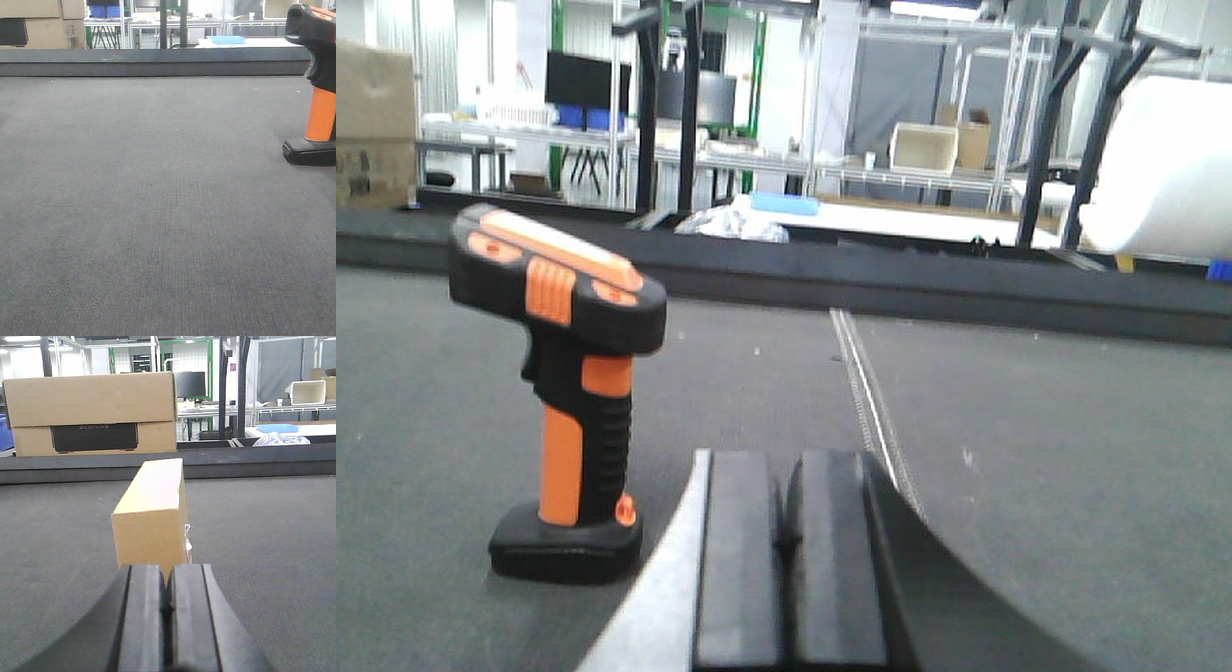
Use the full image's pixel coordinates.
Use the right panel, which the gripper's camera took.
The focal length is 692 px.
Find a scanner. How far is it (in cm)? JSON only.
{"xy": [568, 406], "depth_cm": 34.6}
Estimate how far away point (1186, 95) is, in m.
1.365
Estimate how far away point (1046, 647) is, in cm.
7.3
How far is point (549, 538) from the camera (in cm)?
36.3
